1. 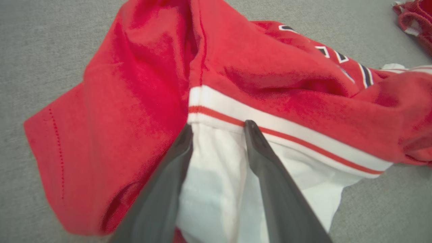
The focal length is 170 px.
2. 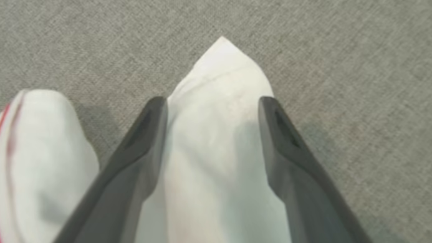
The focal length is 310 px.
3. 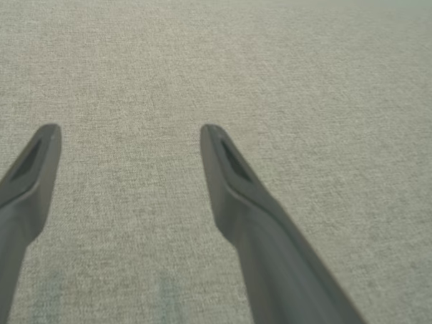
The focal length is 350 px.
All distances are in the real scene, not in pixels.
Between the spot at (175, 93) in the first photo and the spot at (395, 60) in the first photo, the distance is 29 cm.
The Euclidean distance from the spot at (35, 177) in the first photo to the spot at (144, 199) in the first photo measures 9 cm.
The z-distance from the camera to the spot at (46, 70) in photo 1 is 11 cm.
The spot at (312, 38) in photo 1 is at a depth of 18 cm.
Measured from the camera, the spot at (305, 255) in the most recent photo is 8 cm away.
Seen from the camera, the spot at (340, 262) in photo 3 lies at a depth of 19 cm.
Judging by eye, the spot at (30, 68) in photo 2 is 13 cm from the camera.
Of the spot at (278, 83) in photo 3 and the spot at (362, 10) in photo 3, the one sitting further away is the spot at (362, 10) in photo 3.
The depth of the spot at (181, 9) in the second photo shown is 13 cm.
